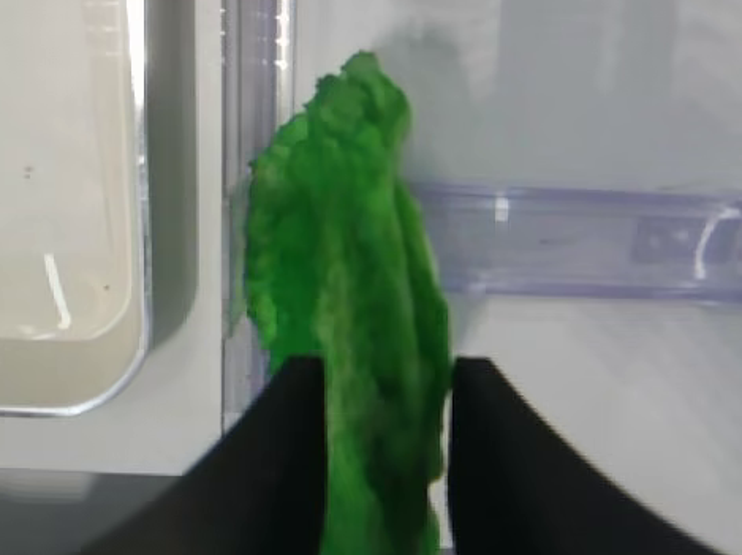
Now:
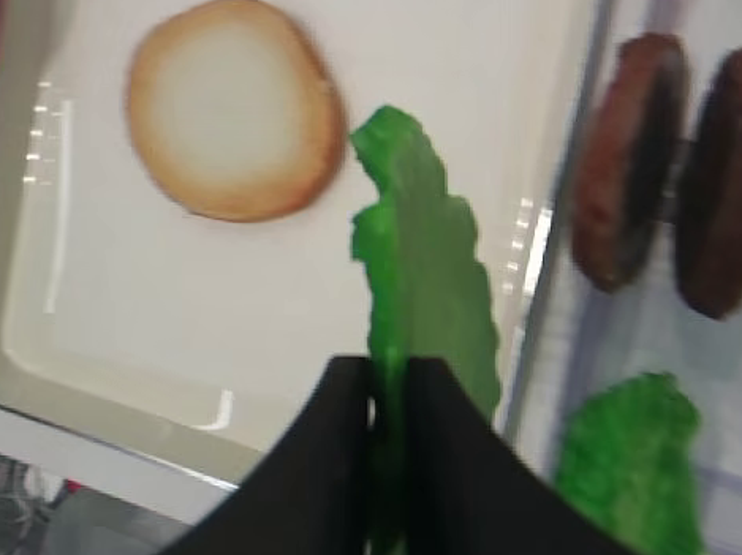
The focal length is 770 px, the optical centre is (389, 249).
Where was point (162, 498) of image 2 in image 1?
out of view
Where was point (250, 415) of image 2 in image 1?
out of view
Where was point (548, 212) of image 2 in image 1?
out of view
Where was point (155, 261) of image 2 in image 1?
out of view
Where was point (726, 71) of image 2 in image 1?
out of view
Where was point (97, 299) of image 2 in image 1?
out of view
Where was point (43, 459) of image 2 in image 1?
out of view
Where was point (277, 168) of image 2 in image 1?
out of view
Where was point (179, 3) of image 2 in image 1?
out of view
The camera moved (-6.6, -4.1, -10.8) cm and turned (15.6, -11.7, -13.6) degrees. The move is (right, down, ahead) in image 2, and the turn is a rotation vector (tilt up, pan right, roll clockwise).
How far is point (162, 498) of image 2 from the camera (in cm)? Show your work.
Match in image 1: out of view, so can't triangulate
Depth by eye ≈ 36.5 cm
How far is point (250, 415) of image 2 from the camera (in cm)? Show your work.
Match in image 1: out of view, so can't triangulate
Depth by eye ≈ 35.0 cm
